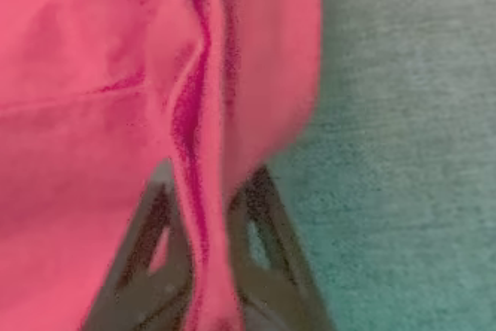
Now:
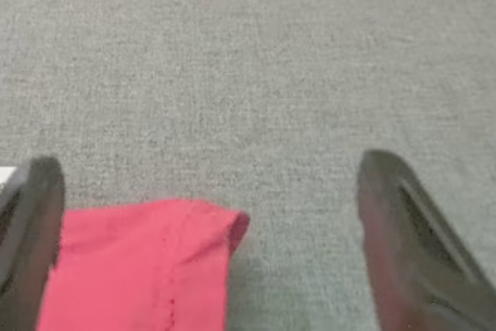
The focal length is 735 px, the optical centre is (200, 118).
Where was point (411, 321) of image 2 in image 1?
on the gripper
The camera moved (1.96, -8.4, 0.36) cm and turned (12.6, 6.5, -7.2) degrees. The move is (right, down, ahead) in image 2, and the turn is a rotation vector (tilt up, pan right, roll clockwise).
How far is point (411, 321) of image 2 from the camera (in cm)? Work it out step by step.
Match in image 1: it moves with the camera, so can't triangulate
Estimated depth ≈ 8.4 cm
